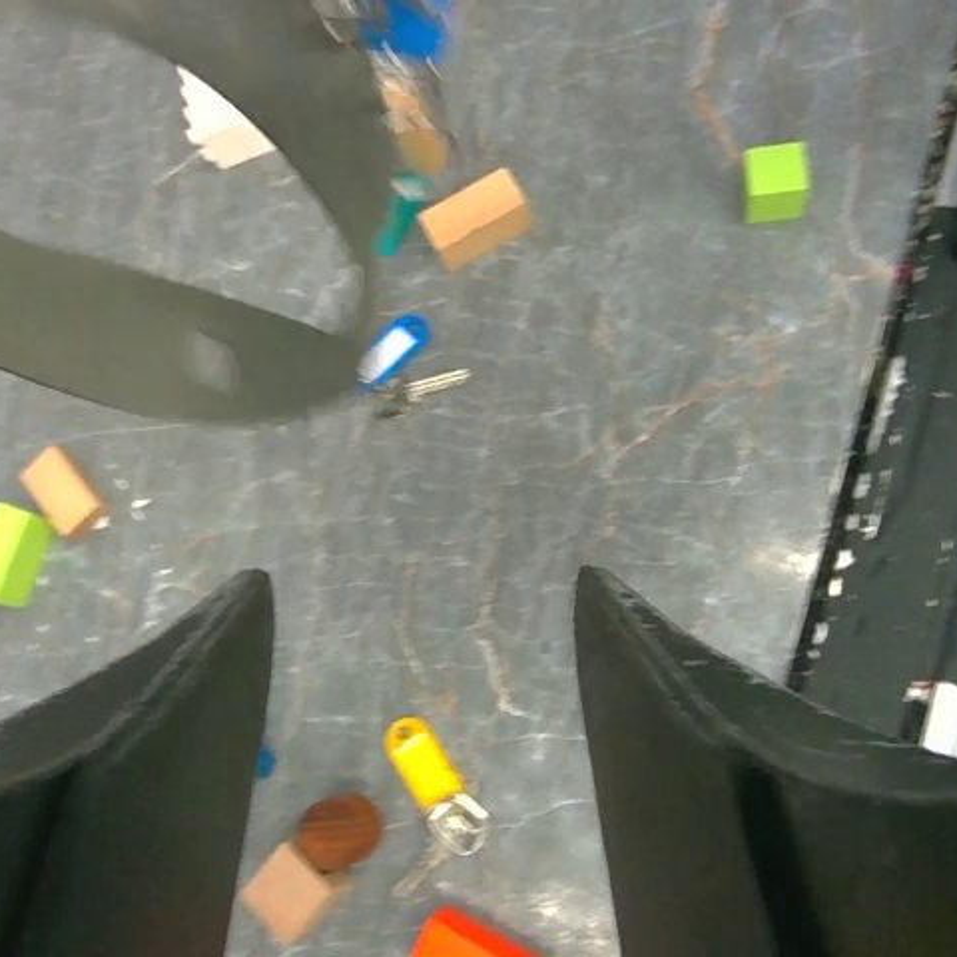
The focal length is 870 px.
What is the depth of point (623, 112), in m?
0.45
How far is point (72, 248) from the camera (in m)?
0.52
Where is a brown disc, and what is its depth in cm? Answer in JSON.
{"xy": [339, 832], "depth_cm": 36.2}
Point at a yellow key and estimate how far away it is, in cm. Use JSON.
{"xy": [415, 752], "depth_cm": 38.7}
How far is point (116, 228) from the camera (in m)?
0.52
